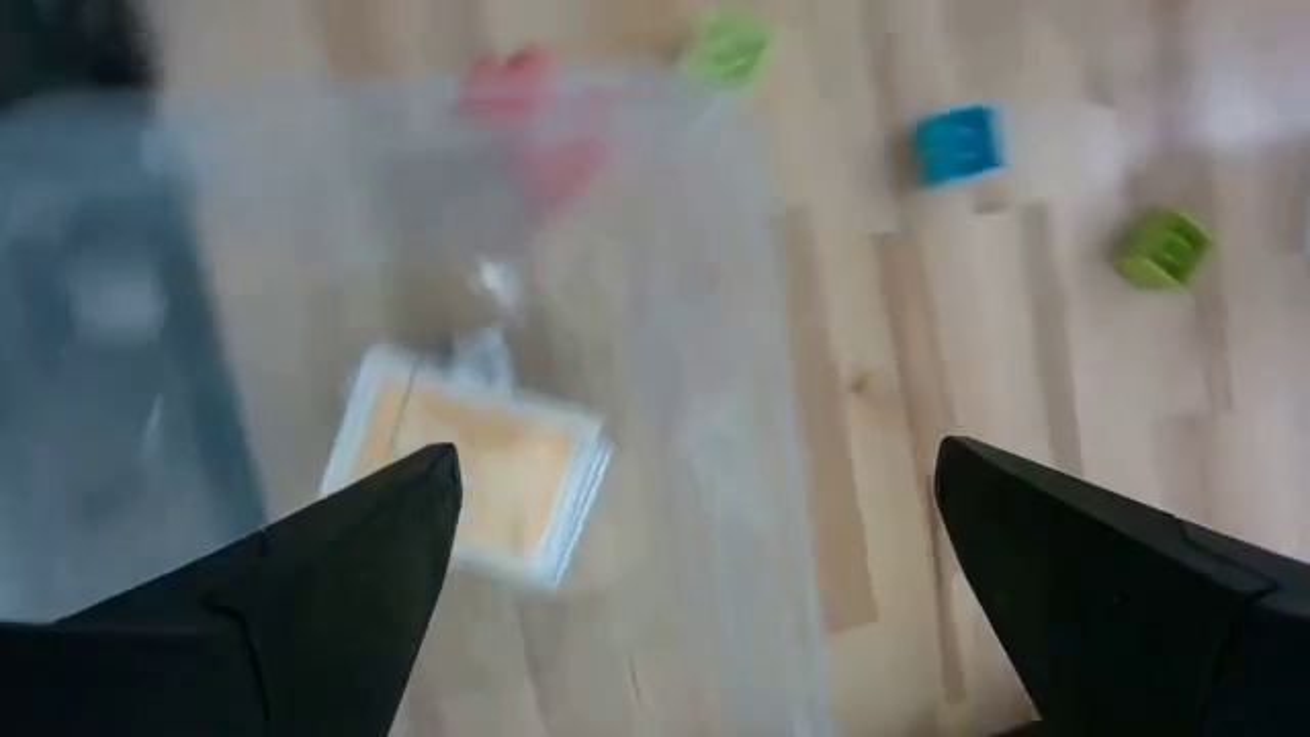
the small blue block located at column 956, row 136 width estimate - 3.6 centimetres.
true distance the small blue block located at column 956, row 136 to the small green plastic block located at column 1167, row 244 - 13.0 centimetres.
